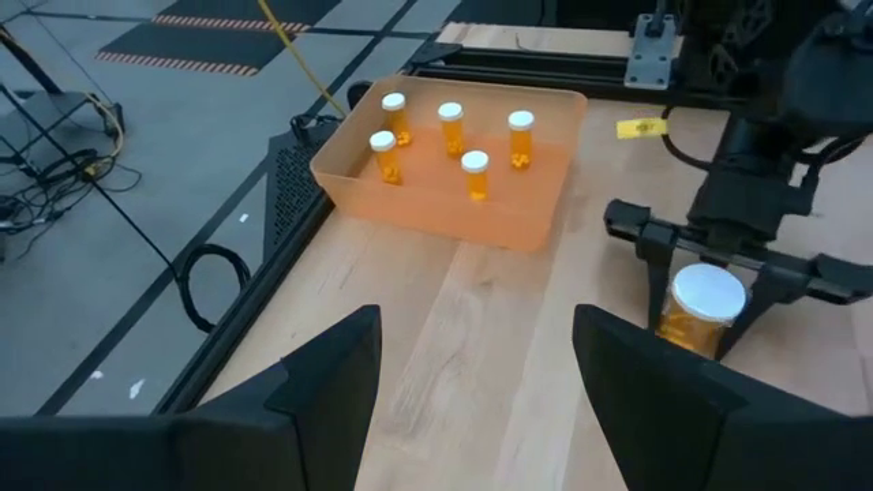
check: width of the orange tray < 41 centimeters? True or false?
true
Compute the depth of the orange tray in camera coordinates. In centimetres, please.
42.3 centimeters
How much distance separates the camera from the white cap at (707, 291) in centimetres?
30.6 centimeters
Distance, the white cap at (707, 291) to the bottle at (396, 100) in centimetres?
37.6 centimeters
